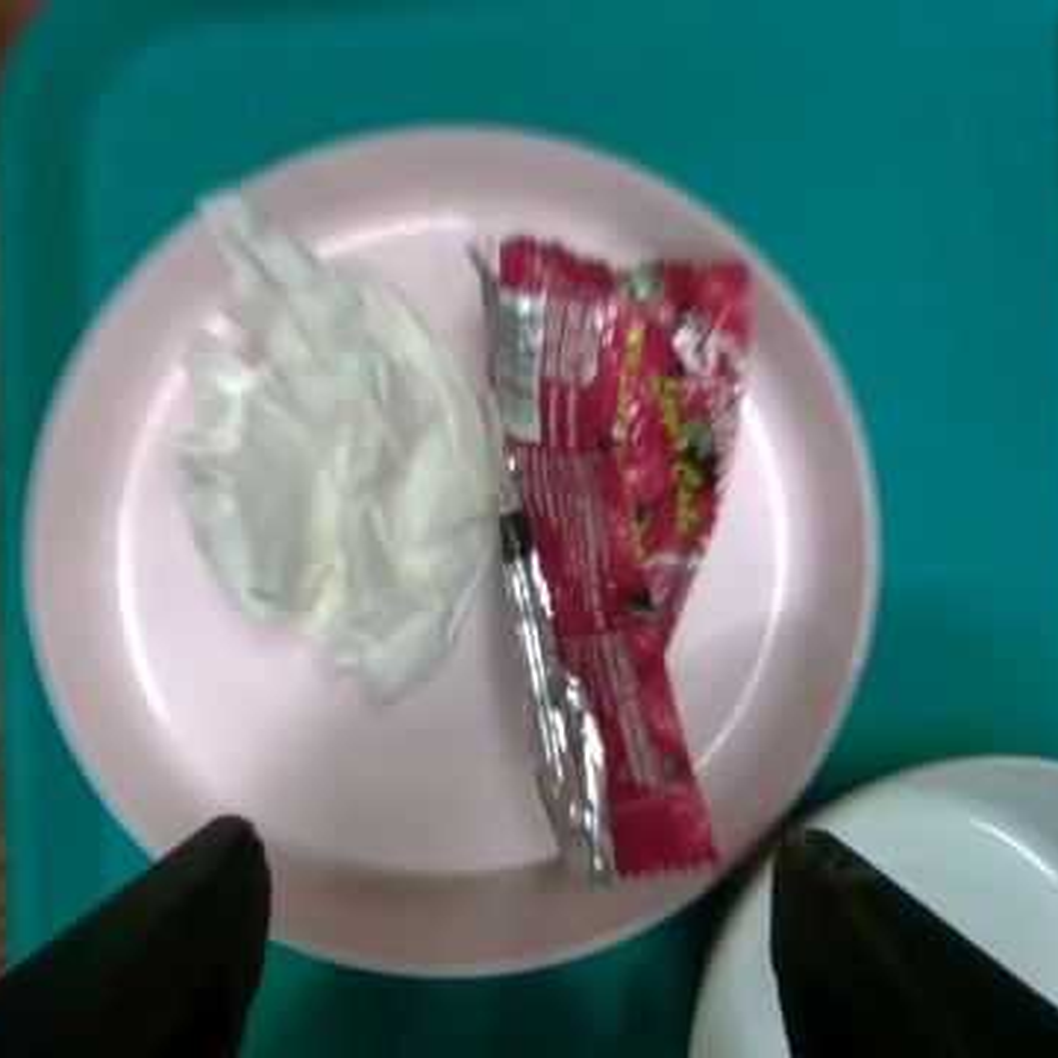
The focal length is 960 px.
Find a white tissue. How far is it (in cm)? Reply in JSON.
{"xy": [336, 459], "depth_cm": 20.1}
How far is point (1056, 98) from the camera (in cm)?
24.2
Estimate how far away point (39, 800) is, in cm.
21.5
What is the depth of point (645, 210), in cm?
21.6
